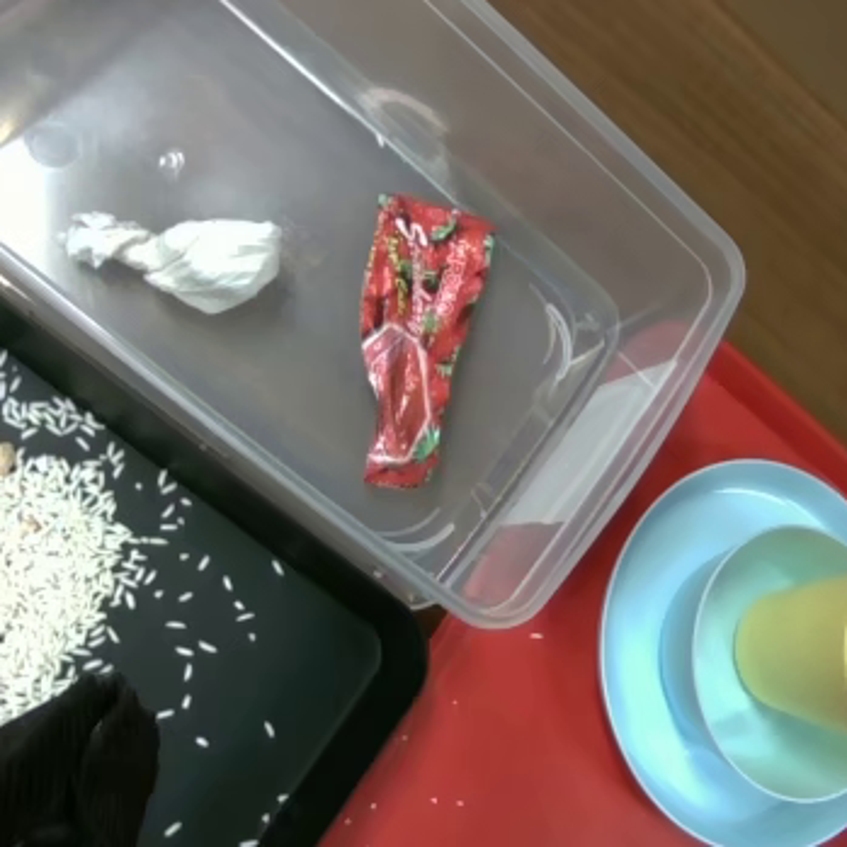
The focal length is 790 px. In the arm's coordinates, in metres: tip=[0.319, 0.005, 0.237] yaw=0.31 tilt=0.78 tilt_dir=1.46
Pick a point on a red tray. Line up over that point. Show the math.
Red tray: pixel (498, 787)
Going straight down, the gripper lands at: (298, 654)
Gap right in the picture ≈ 0.087 m
Gap up in the picture ≈ -0.056 m
Picture right, in the arm's axes = (cos(yaw), sin(yaw)) = (cos(0.31), sin(0.31)) = (0.952, 0.305)
Picture up, in the arm's axes = (-sin(yaw), cos(yaw)) = (-0.305, 0.952)
Move = gap right · picture right + gap up · picture up = 0.087 · (0.952, 0.305) + (-0.056) · (-0.305, 0.952) = (0.100, -0.027) m
Target = tip + move = (0.319, 0.005) + (0.100, -0.027) = (0.419, -0.022) m
Length of the move = √(0.100² + (-0.027)²) = 0.104 m
Lined up before moving (within 0.02 m)? 0.104 ≥ 0.02, so no
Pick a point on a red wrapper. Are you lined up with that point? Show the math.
Red wrapper: pixel (428, 260)
Going straight down, the gripper lands at: (298, 654)
Gap right in the picture ≈ 0.043 m
Gap up in the picture ≈ 0.174 m
Picture right, in the arm's axes = (cos(yaw), sin(yaw)) = (cos(0.31), sin(0.31)) = (0.952, 0.305)
Picture up, in the arm's axes = (-sin(yaw), cos(yaw)) = (-0.305, 0.952)
Move = gap right · picture right + gap up · picture up = 0.043 · (0.952, 0.305) + 0.174 · (-0.305, 0.952) = (-0.012, 0.179) m
Target = tip + move = (0.319, 0.005) + (-0.012, 0.179) = (0.307, 0.184) m
Length of the move = √((-0.012)² + 0.179²) = 0.179 m
Lined up (within 0.02 m)? 0.179 ≥ 0.02, so no
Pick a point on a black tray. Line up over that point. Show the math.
Black tray: pixel (326, 675)
Going straight down, the gripper lands at: (298, 654)
Gap right in the picture ≈ 0.012 m
Gap up in the picture ≈ -0.009 m
Picture right, in the arm's axes = (cos(yaw), sin(yaw)) = (cos(0.31), sin(0.31)) = (0.952, 0.305)
Picture up, in the arm's axes = (-sin(yaw), cos(yaw)) = (-0.305, 0.952)
Move = gap right · picture right + gap up · picture up = 0.012 · (0.952, 0.305) + (-0.009) · (-0.305, 0.952) = (0.014, -0.005) m
Target = tip + move = (0.319, 0.005) + (0.014, -0.005) = (0.333, 0.000) m
Length of the move = √(0.014² + (-0.005)²) = 0.015 m
Lined up before moving (within 0.02 m)? 0.015 < 0.02, so yes
